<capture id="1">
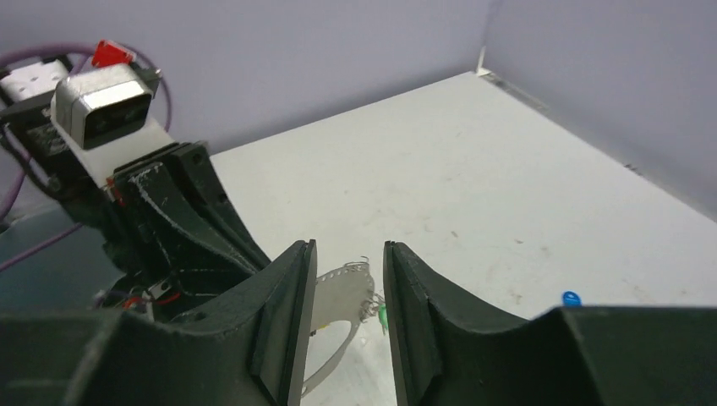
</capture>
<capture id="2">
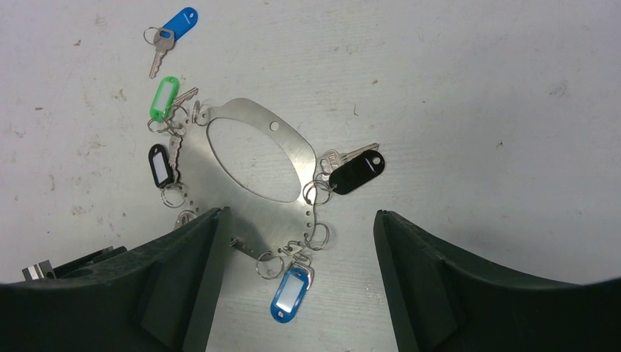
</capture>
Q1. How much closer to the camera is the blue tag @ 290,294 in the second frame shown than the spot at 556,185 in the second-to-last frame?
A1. 35.0 centimetres

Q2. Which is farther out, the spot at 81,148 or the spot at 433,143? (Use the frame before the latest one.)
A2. The spot at 433,143

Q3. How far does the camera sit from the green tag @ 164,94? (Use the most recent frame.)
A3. Approx. 32.3 centimetres

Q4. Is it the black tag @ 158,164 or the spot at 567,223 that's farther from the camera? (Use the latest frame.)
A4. The black tag @ 158,164

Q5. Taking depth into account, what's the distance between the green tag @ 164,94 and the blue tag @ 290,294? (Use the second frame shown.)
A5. Approx. 23.1 centimetres

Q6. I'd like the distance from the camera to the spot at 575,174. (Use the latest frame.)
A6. Approx. 21.7 centimetres

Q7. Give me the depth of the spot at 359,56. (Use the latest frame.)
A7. Approx. 26.8 centimetres

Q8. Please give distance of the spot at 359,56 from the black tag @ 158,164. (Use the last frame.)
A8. Approx. 21.9 centimetres

